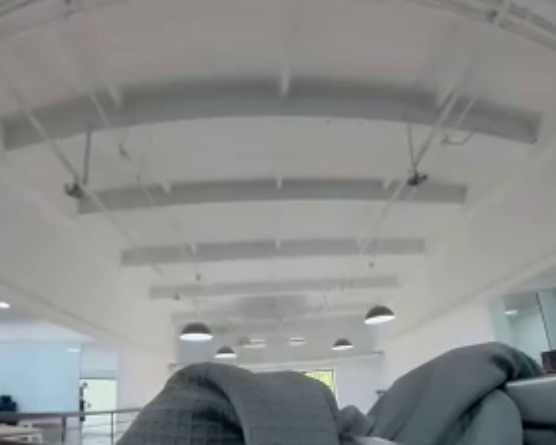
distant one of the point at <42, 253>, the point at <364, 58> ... the point at <42, 253>
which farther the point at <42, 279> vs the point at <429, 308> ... the point at <429, 308>
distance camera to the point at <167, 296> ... 5.53 m
